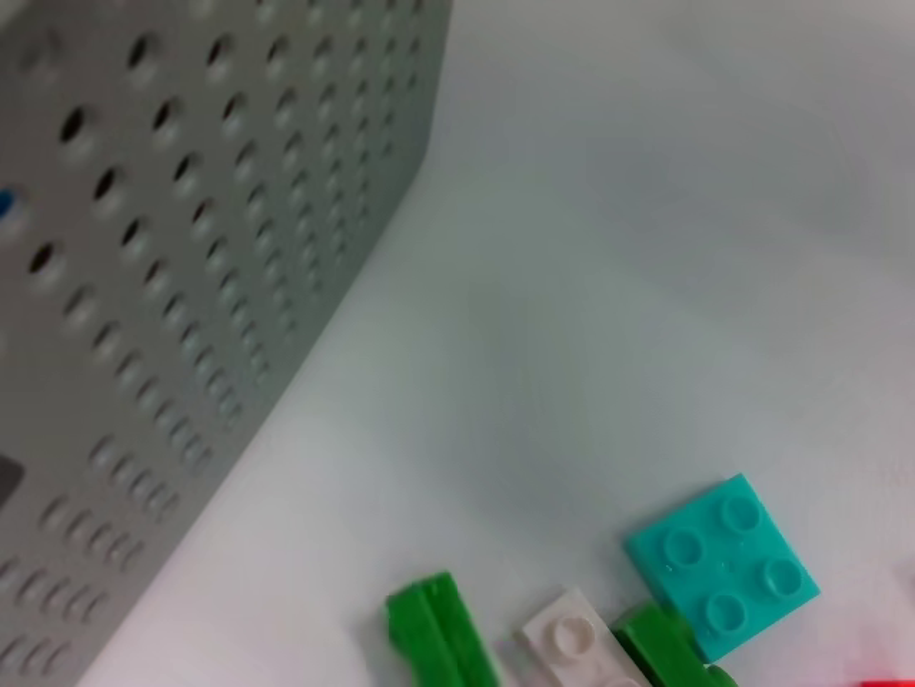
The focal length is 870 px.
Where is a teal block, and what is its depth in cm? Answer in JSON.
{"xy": [716, 558], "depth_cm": 19.3}
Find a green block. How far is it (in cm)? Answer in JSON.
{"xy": [431, 626], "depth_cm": 17.9}
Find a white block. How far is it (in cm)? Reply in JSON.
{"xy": [569, 637], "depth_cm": 18.5}
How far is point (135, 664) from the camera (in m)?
0.183
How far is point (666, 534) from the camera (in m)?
0.193
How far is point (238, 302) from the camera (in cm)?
14.1
